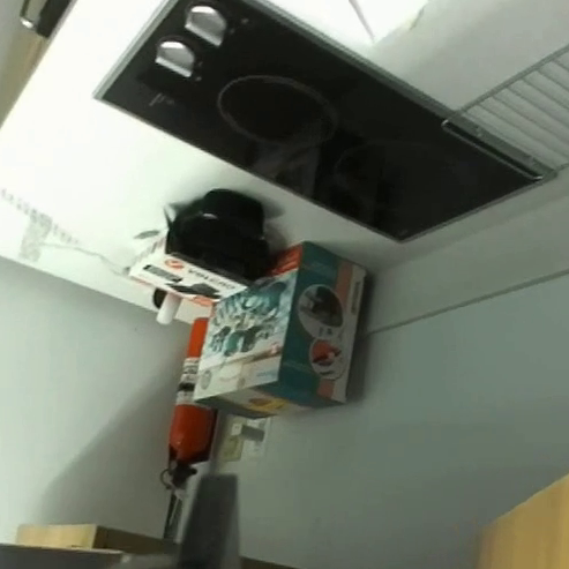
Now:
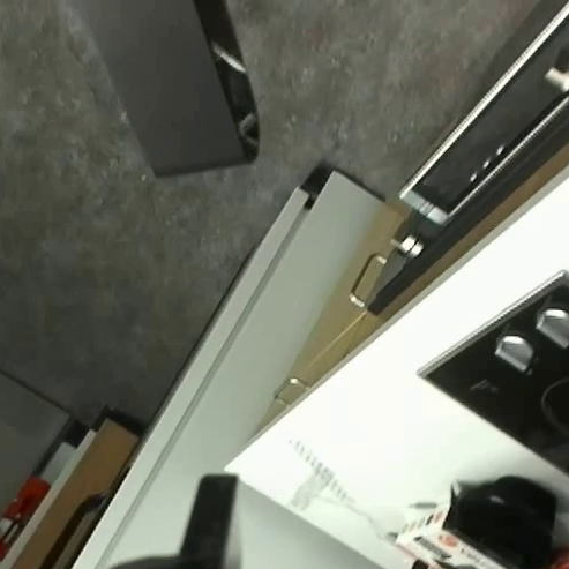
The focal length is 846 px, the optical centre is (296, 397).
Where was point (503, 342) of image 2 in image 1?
[162, 48]
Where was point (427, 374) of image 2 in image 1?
[102, 95]
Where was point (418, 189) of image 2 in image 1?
out of view
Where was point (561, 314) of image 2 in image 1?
[207, 10]
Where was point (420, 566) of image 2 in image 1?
[160, 293]
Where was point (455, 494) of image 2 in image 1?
[170, 218]
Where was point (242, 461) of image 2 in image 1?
out of view
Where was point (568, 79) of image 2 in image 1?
out of view
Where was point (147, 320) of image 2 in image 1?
out of view
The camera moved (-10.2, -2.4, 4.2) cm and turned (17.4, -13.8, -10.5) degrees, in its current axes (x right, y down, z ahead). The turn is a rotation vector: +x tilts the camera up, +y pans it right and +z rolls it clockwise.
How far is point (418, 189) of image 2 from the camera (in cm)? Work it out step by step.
Same point in image 1: out of view, so can't triangulate
Depth ≈ 126.2 cm
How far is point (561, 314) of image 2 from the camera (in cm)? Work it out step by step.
Same point in image 1: (207, 10)
Lens distortion: small
Without the rotation = (207, 10) rotated by (-17.4, 13.8, 10.5) degrees = (456, 297)
Parallax in x = 456 - 561 = -105 px
Pixels from centre = 456 - 296 = 160 px
Depth = (focal length × move right - pixels from centre × move ahead) / parallax = (846 × (-10.2) - 160 × 4.2) / (-105) = (-8629.2 - 672) / (-105) = -9301.2 / (-105) = 88.6 cm
